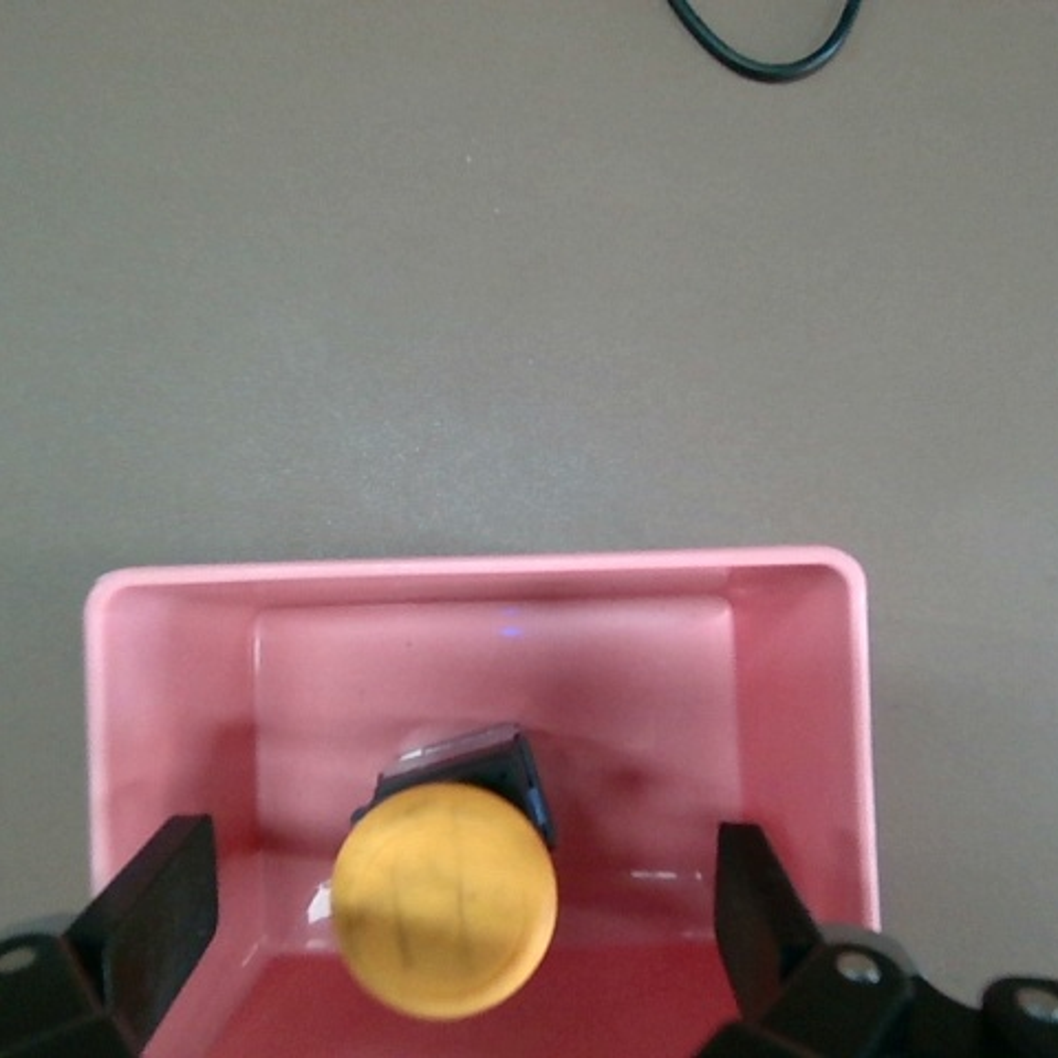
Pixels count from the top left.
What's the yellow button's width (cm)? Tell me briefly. Around 3.9 centimetres, I'd say.
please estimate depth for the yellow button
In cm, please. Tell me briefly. I'd say 14.2 centimetres.
